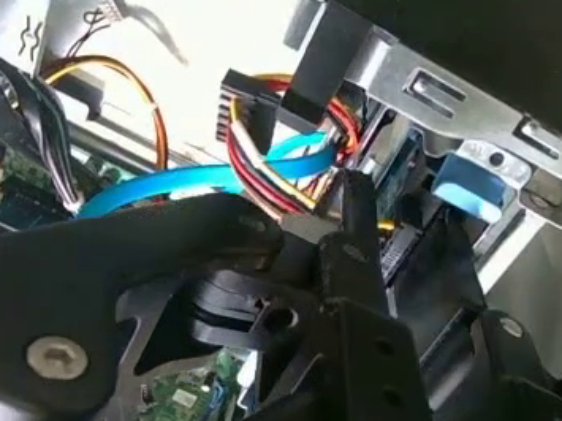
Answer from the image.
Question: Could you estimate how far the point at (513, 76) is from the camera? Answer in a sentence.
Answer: The point at (513, 76) appears at a camera distance of 11.3 cm.

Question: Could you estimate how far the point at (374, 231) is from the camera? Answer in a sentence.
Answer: The point at (374, 231) appears at a camera distance of 13.0 cm.

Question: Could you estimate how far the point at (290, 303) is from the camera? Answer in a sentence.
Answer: The point at (290, 303) appears at a camera distance of 10.7 cm.

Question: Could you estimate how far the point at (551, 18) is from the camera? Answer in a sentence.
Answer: The point at (551, 18) appears at a camera distance of 10.7 cm.

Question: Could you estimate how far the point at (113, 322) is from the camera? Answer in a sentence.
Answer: The point at (113, 322) appears at a camera distance of 7.8 cm.

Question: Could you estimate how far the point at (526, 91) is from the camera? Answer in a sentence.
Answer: The point at (526, 91) appears at a camera distance of 11.3 cm.

